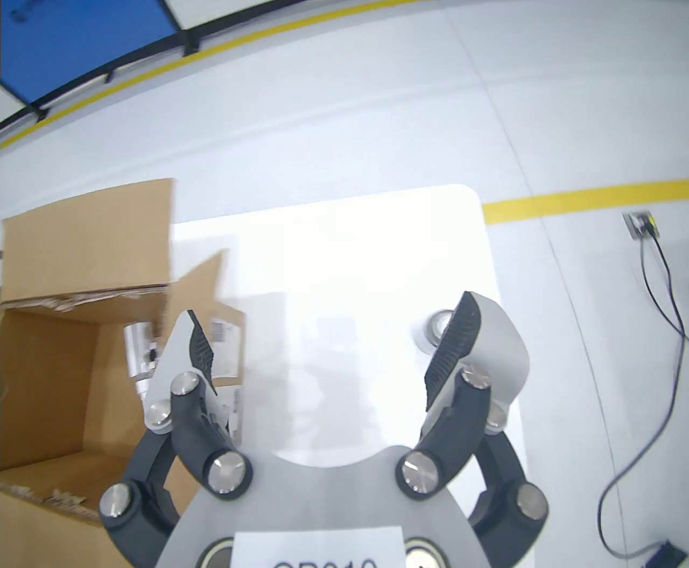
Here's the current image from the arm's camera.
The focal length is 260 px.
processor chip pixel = no processor chip in this image
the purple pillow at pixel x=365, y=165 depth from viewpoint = purple pillow not visible
the box at pixel x=58, y=345 or point x=533, y=279 farther away = point x=533, y=279
pixel of the table = x=348, y=242
